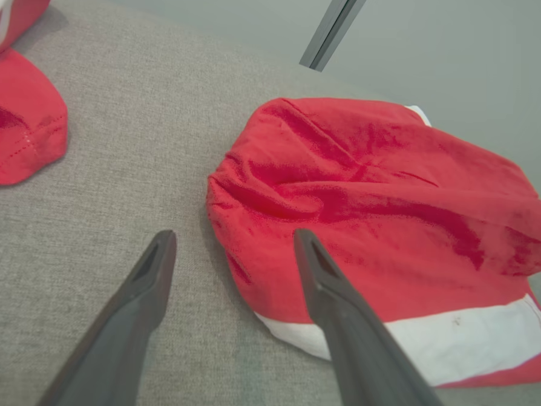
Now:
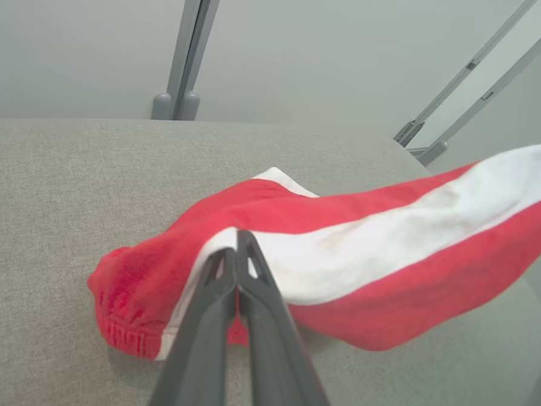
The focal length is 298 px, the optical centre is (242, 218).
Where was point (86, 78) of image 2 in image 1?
[234, 35]
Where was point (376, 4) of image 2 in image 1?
[536, 27]
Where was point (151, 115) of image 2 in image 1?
hidden
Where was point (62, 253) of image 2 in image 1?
[211, 97]
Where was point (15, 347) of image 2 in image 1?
[161, 135]
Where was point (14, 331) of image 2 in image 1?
[162, 125]
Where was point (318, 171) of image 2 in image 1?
hidden
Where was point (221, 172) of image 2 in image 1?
hidden
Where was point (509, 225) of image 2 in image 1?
out of view
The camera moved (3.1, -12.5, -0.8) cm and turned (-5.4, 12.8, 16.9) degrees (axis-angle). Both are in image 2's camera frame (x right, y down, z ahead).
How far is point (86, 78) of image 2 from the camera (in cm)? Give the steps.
Same point in image 1: (234, 35)
Lens distortion: small
With the camera's turn undone = (234, 35) rotated by (5.4, -12.8, -16.9) degrees = (99, 5)
Parallax in y = 5 - 78 = -73 px
Pixels from centre = 5 - 218 = -213 px
Depth = (focal length * move down - pixels from centre * move ahead) / parallax = (298 * (-12.5) - (-213) * (-0.8)) / (-73) = (-3725 - 170.4) / (-73) = -3895.4 / (-73) = 53.4 cm
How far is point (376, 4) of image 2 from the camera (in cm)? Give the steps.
Same point in image 1: (536, 27)
Lens distortion: too large to triangulate
Depth by eye ~ 67.2 cm
